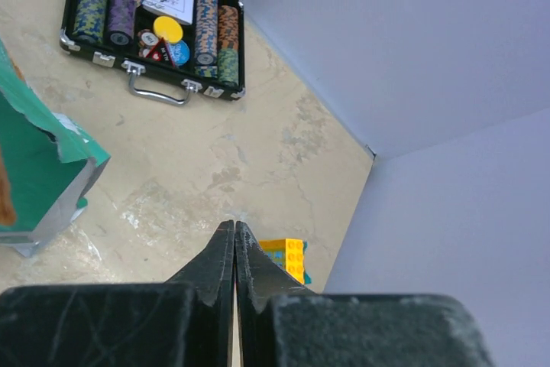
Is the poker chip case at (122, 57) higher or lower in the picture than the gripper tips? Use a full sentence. In the picture, the poker chip case at (122, 57) appears higher than the gripper tips.
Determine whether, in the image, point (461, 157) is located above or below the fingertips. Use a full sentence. In the image, point (461, 157) is above the fingertips.
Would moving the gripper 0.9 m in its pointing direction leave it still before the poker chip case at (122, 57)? no
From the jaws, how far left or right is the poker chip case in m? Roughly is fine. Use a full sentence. To line the gripper up with the poker chip case, it needs to move 0.17 m to the left.
